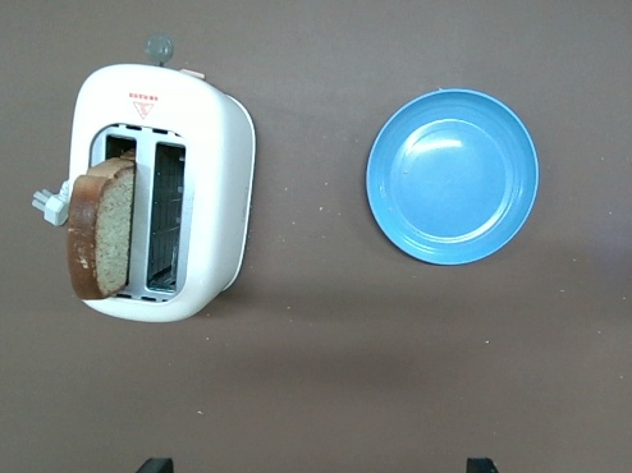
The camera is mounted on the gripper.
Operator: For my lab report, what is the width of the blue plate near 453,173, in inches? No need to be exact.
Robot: Looks like 8in.
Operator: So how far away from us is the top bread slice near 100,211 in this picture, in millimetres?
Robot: Depth: 359mm.
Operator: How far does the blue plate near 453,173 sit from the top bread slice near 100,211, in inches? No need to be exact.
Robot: Around 15in.
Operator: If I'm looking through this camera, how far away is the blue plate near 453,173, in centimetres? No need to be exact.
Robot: Its depth is about 58cm.
